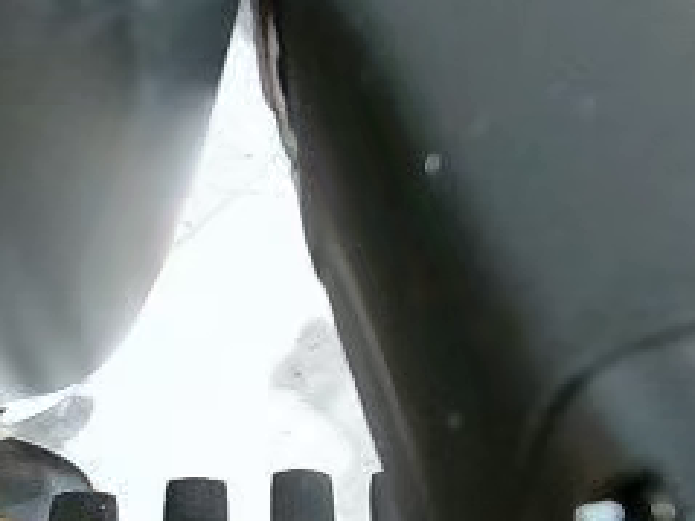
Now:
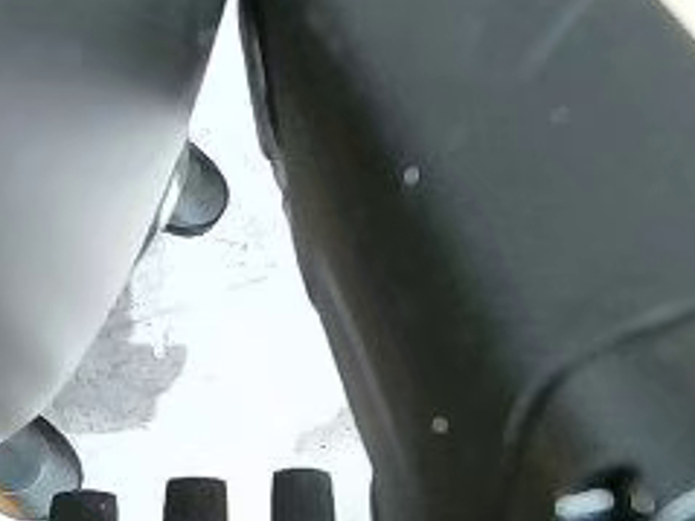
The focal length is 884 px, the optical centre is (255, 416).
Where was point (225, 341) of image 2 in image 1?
[173, 307]
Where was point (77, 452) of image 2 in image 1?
[79, 461]
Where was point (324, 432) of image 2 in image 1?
[295, 356]
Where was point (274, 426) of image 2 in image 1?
[249, 368]
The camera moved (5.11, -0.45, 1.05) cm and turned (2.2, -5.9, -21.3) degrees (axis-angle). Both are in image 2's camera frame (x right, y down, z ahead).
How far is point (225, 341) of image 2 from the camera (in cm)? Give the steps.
Same point in image 1: (173, 307)
Lens distortion: small
Without the rotation = (173, 307) rotated by (-2.2, 5.9, 21.3) degrees = (301, 335)
Shift in x = 301 - 225 = 76 px
Pixels from centre = 301 - 255 = 46 px
Depth = (focal length * move right - pixels from centre * move ahead) / shift = (884 * 5.11 - 46 * 1.05) / 76 = (4517.24 - 48.3) / 76 = 4468.94 / 76 = 58.8 cm
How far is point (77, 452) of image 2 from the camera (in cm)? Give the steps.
Same point in image 1: (79, 461)
Lens distortion: small
Without the rotation = (79, 461) rotated by (-2.2, 5.9, 21.3) degrees = (159, 444)
Shift in x = 159 - 77 = 82 px
Pixels from centre = 159 - 255 = -96 px
Depth = (focal length * move right - pixels from centre * move ahead) / shift = (884 * 5.11 - (-96) * 1.05) / 82 = (4517.24 - (-100.8)) / 82 = 4618.04 / 82 = 56.3 cm
